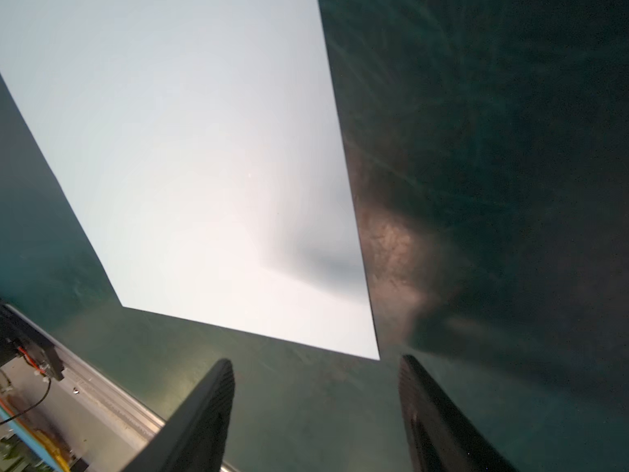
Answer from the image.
Input: From where this photo was taken, how far away is point (566, 84)? No need to be exact.
Output: 6 cm.
Input: Verify: point (318, 55) has smaller depth from the camera than point (200, 352).
Output: Yes.
Input: distance from camera to point (134, 249)? No need to be exact.
Output: 16 cm.
Input: Could you work out the distance between point (318, 55) and point (200, 352)? No need to be exact.
Output: 18 cm.
Input: What's the depth to point (603, 252)? No need to be exact.
Output: 7 cm.
